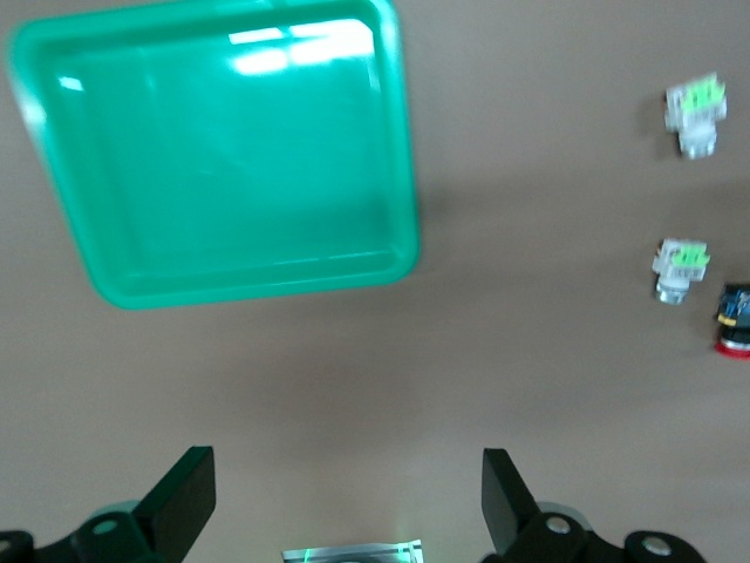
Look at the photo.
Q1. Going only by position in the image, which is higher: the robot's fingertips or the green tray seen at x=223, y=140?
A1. the green tray seen at x=223, y=140

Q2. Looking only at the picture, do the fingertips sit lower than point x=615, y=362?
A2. yes

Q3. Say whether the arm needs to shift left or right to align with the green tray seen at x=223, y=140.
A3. left

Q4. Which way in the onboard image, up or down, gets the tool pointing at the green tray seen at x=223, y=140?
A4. up

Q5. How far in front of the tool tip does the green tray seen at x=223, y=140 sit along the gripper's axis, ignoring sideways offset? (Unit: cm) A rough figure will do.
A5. 29

